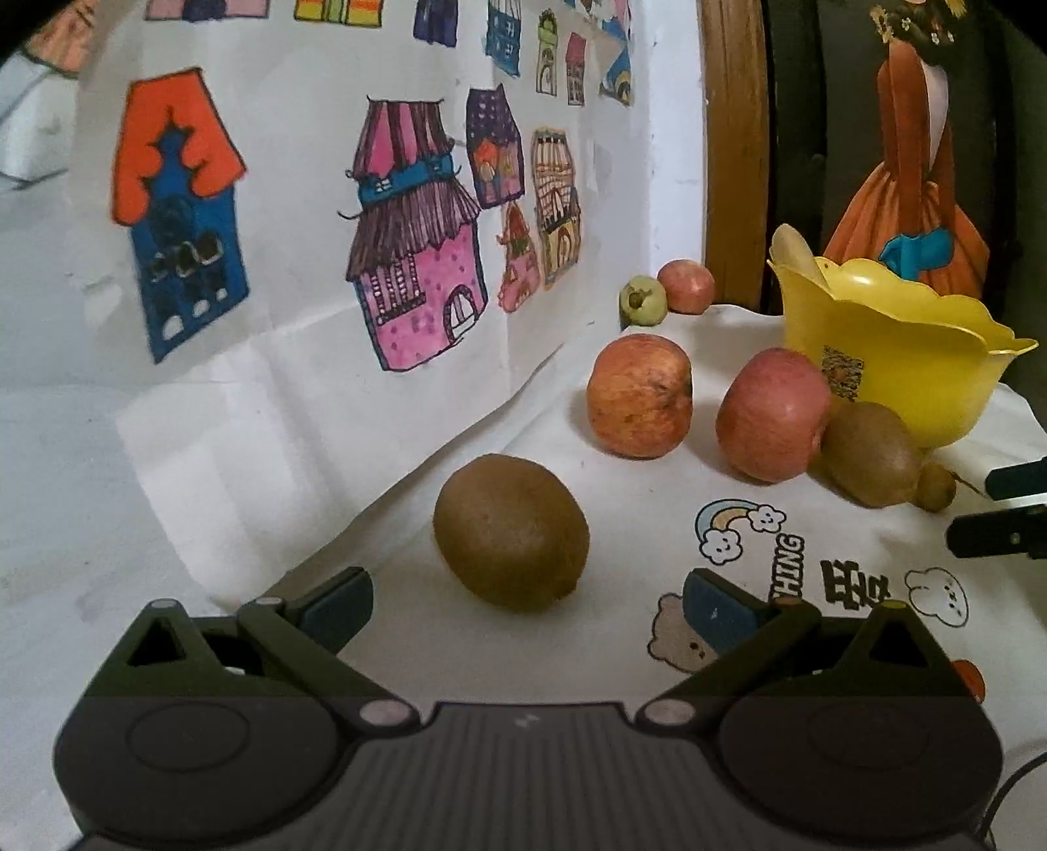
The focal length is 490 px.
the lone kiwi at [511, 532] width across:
53 millimetres
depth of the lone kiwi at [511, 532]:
165 millimetres
